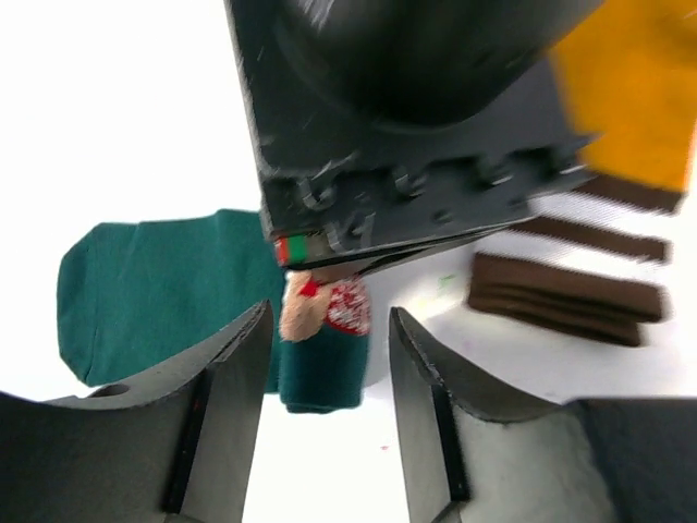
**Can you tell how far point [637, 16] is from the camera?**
About 7.1in.

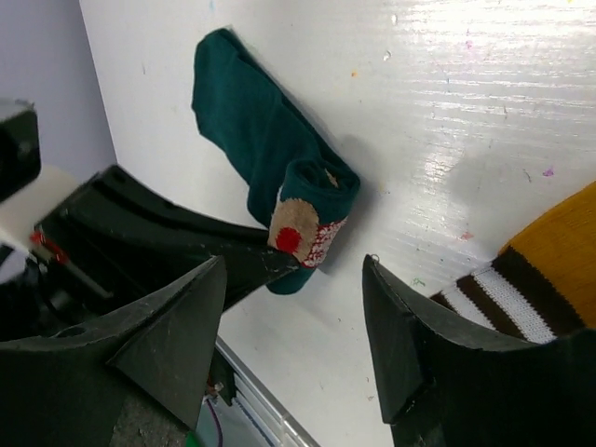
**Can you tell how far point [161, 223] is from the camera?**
About 8.1in.

